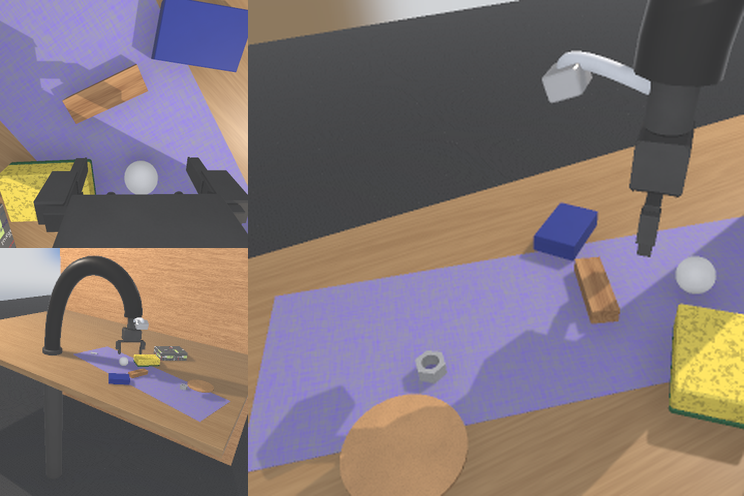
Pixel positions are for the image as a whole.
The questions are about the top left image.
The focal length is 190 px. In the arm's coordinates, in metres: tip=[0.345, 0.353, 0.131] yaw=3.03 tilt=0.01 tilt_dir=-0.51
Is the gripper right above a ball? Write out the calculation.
Ball: pixel (140, 177)
Spot straight below the gripper: (133, 129)
Error right in the picture ≈ 0.007 m
Error up in the picture ≈ -0.042 m
Picture right, in the arm's axes = (cos(yaw), sin(yaw)) = (cos(3.03), sin(3.03)) = (-0.994, 0.111)
Picture up, in the arm's axes = (-sin(yaw), cos(yaw)) = (-0.111, -0.994)
Move = error right × picture right + error up × picture up = 0.007 × (-0.994, 0.111) + (-0.042) × (-0.111, -0.994) = (-0.002, 0.043) m
Goal = tip + move = (0.345, 0.353) + (-0.002, 0.043) = (0.343, 0.396) m
Length of the move = √((-0.002)² + 0.043²) = 0.043 m
Lined up (within 0.02 m)? 0.043 ≥ 0.02, so no
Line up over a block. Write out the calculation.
Block: pixel (105, 94)
Spot straight below the gripper: (133, 129)
Error right in the picture ≈ -0.030 m
Error up in the picture ≈ 0.046 m
Picture right, in the arm's axes = (cos(yaw), sin(yaw)) = (cos(3.03), sin(3.03)) = (-0.994, 0.111)
Picture up, in the arm's axes = (-sin(yaw), cos(yaw)) = (-0.111, -0.994)
Move = error right × picture right + error up × picture up = -0.030 × (-0.994, 0.111) + 0.046 × (-0.111, -0.994) = (0.025, -0.049) m
Goal = tip + move = (0.345, 0.353) + (0.025, -0.049) = (0.370, 0.304) m
Length of the move = √(0.025² + (-0.049)²) = 0.055 m
Lined up before the move (within 0.02 m)? 0.055 ≥ 0.02, so no
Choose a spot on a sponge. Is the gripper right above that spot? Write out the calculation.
Sponge: pixel (30, 182)
Spot straight below the gripper: (133, 129)
Error right in the picture ≈ -0.118 m
Error up in the picture ≈ -0.050 m
Picture right, in the arm's axes = (cos(yaw), sin(yaw)) = (cos(3.03), sin(3.03)) = (-0.994, 0.111)
Picture up, in the arm's axes = (-sin(yaw), cos(yaw)) = (-0.111, -0.994)
Move = error right × picture right + error up × picture up = -0.118 × (-0.994, 0.111) + (-0.050) × (-0.111, -0.994) = (0.123, 0.037) m
Goal = tip + move = (0.345, 0.353) + (0.123, 0.037) = (0.468, 0.390) m
Length of the move = √(0.123² + 0.037²) = 0.128 m
Lined up (within 0.02 m)? 0.128 ≥ 0.02, so no
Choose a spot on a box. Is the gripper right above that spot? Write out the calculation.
Box: pixel (201, 33)
Spot straight below the gripper: (133, 129)
Error right in the picture ≈ 0.058 m
Error up in the picture ≈ 0.101 m
Picture right, in the arm's axes = (cos(yaw), sin(yaw)) = (cos(3.03), sin(3.03)) = (-0.994, 0.111)
Picture up, in the arm's axes = (-sin(yaw), cos(yaw)) = (-0.111, -0.994)
Move = error right × picture right + error up × picture up = 0.058 × (-0.994, 0.111) + 0.101 × (-0.111, -0.994) = (-0.069, -0.094) m
Goal = tip + move = (0.345, 0.353) + (-0.069, -0.094) = (0.276, 0.259) m
Length of the move = √((-0.069)² + (-0.094)²) = 0.117 m
Lined up (within 0.02 m)? 0.117 ≥ 0.02, so no
